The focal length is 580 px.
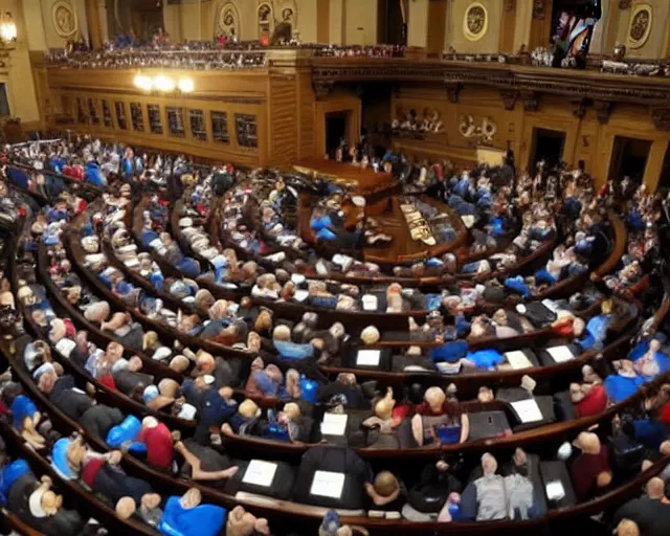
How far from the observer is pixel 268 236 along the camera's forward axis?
34.8 ft

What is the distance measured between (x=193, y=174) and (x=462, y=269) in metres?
8.37

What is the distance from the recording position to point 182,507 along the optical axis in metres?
4.43

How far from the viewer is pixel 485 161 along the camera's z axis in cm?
1595

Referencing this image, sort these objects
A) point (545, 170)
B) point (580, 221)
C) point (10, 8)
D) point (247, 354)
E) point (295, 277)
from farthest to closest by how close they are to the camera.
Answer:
point (10, 8) → point (545, 170) → point (580, 221) → point (295, 277) → point (247, 354)

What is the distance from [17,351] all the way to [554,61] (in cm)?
1237

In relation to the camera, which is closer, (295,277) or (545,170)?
(295,277)

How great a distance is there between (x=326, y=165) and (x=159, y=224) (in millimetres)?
5356

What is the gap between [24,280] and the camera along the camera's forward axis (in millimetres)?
8500

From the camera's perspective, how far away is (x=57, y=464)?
5035 millimetres

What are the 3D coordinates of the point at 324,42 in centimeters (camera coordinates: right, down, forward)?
(-36, -734, 1897)

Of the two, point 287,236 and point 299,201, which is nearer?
point 287,236

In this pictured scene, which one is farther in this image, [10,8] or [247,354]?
[10,8]

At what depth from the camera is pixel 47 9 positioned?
21.5 meters

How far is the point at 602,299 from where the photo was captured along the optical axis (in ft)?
24.2

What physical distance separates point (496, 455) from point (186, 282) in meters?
4.73

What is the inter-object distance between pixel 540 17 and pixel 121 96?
13.2 m

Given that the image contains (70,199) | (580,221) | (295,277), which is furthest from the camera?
(70,199)

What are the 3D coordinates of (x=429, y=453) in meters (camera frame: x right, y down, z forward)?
(0.80, 1.56, 4.91)

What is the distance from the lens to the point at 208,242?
1003 centimetres

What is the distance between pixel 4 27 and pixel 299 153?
41.4ft

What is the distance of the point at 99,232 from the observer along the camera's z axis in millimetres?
10625

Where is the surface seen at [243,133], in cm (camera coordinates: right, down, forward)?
(-250, -367, 1591)
